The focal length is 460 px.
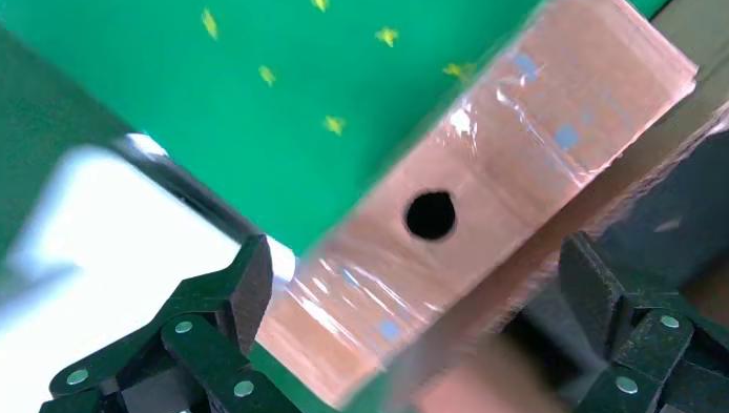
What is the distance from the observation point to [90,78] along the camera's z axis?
0.429 metres

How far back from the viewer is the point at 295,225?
43.9cm

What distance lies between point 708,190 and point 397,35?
0.304m

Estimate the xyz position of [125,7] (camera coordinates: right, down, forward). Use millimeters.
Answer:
(-201, -167, 400)

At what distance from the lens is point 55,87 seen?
441 mm

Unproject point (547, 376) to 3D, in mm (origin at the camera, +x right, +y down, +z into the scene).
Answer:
(181, 168, 437)

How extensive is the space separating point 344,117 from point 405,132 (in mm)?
54

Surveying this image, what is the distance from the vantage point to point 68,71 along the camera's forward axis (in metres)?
0.432

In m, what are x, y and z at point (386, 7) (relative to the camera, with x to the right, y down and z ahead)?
(0.017, -0.154, 0.358)

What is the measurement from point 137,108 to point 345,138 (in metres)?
0.196

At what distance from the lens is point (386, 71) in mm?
374

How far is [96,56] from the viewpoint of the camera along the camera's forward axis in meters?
0.421

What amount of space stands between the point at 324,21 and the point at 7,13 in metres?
0.289

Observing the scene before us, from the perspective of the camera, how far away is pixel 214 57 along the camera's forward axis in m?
0.399

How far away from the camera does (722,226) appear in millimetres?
395

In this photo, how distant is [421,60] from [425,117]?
4.5cm

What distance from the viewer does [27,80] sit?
444 millimetres

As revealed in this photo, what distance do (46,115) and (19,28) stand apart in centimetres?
7.6
